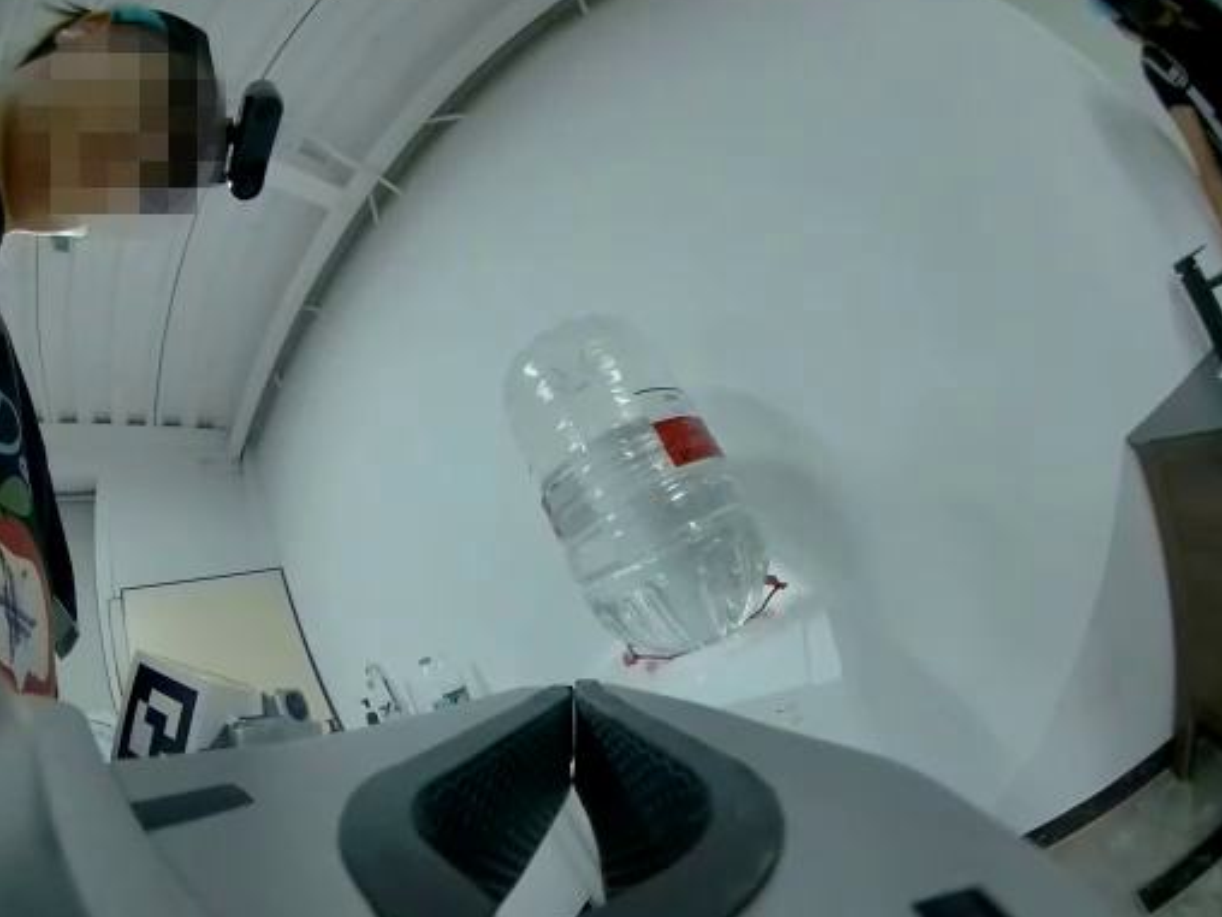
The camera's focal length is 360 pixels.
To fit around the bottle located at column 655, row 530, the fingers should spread 0.214 m.
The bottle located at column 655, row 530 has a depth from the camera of 0.368 m.
